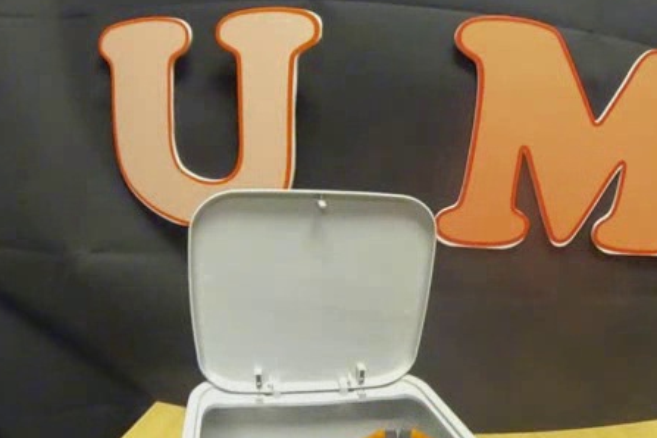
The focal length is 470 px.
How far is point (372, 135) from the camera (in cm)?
55.0
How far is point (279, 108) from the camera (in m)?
0.533
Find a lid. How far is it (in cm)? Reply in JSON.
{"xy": [310, 257], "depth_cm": 38.6}
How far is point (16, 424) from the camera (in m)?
0.592
